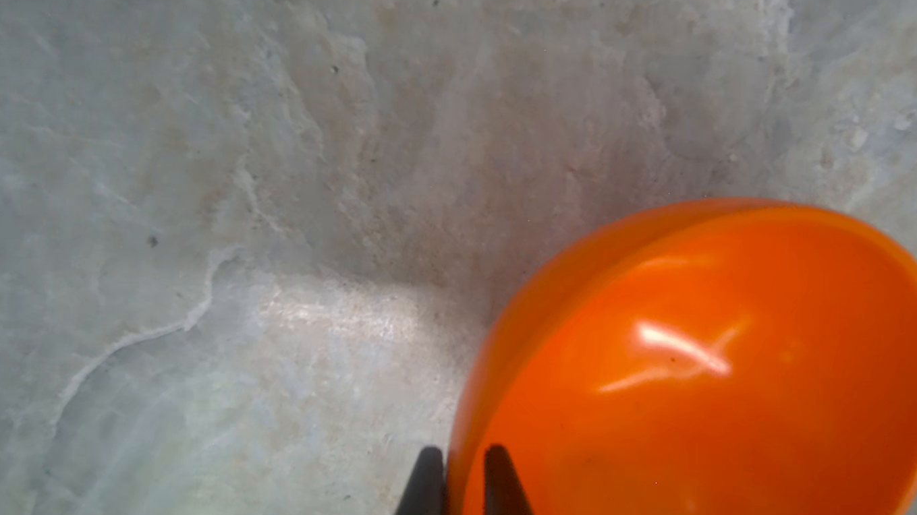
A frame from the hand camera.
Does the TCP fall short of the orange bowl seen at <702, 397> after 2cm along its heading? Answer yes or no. yes
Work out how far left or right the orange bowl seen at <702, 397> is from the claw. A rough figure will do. I'd say 7cm right.
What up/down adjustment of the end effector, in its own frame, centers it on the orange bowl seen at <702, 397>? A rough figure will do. Go 2cm down.
